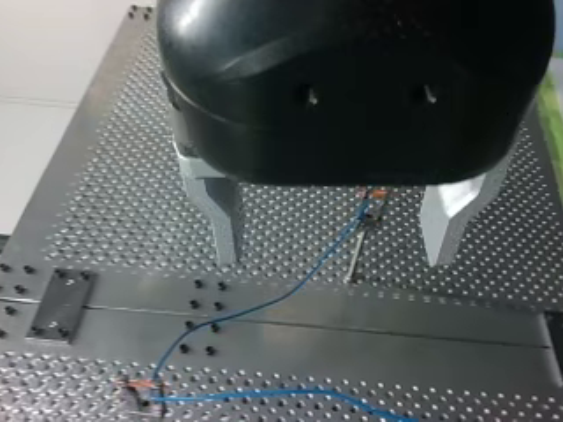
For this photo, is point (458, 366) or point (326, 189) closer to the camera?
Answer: Point (458, 366)
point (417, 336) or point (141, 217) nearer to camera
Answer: Point (417, 336)
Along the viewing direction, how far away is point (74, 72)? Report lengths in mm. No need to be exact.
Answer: 1825 millimeters
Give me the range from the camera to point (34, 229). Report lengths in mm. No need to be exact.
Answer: 724 millimeters
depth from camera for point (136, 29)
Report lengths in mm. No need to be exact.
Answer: 1073 millimeters
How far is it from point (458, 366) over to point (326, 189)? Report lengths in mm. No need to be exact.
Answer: 320 millimeters
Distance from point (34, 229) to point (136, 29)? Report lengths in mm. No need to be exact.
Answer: 520 millimeters
